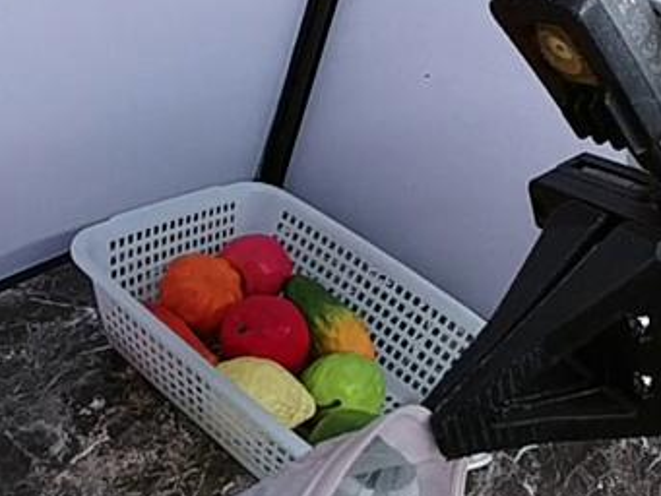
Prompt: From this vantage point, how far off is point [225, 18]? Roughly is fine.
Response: About 0.75 metres from the camera.

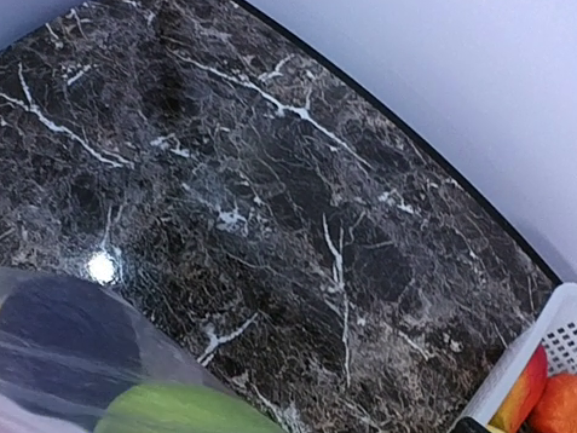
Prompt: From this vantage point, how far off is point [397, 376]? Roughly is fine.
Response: About 0.36 metres from the camera.

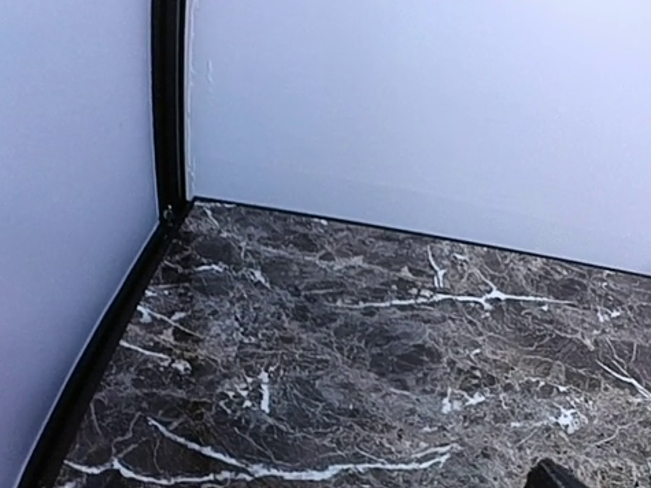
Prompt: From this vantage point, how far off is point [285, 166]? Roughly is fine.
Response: About 0.56 metres from the camera.

